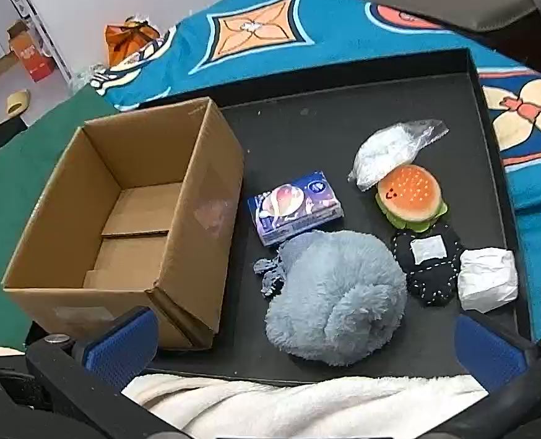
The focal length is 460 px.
distance camera the spot at pixel (487, 145)
A: 38.7 cm
B: 17.8 cm
A
Tell me the distance between the camera and the spot at pixel (323, 17).
A: 98.8 cm
B: 63.3 cm
C: 154.3 cm
D: 241.0 cm
B
Which is further off, the spot at pixel (475, 199) or the spot at pixel (26, 110)?
A: the spot at pixel (26, 110)
B: the spot at pixel (475, 199)
A
Check whether the distance from the camera to the spot at pixel (64, 9) exceeds 90 cm.
A: Yes
B: No
A
How far off is the spot at pixel (437, 59) from the spot at pixel (14, 395)?
A: 48.7 cm
B: 23.3 cm
C: 11.2 cm
A
Distance of the spot at pixel (26, 110) relative to the spot at pixel (64, 9)?
A: 34.9 cm
B: 61.4 cm
B
